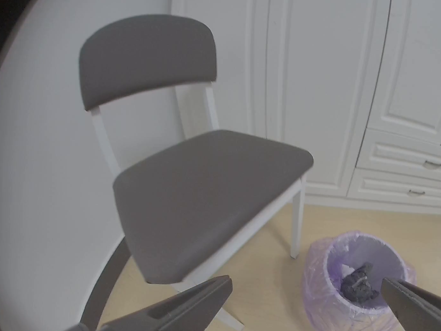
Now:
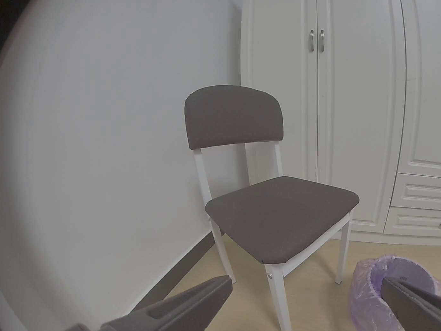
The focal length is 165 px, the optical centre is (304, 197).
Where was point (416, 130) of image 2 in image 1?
[396, 78]
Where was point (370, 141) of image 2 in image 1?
[336, 85]
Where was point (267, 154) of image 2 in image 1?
[199, 101]
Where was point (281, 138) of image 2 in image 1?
[214, 78]
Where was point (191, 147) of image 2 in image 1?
[86, 107]
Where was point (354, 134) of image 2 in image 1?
[315, 74]
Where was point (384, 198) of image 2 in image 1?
[349, 157]
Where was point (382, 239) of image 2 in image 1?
[345, 203]
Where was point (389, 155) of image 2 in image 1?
[358, 104]
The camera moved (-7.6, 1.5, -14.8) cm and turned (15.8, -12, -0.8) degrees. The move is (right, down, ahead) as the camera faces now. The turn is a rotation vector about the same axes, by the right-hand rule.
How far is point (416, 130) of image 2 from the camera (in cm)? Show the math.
Same point in image 1: (396, 78)
Lens distortion: too large to triangulate
Depth ≈ 64.6 cm
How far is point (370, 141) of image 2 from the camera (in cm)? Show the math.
Same point in image 1: (336, 85)
Lens distortion: too large to triangulate
Depth ≈ 71.8 cm
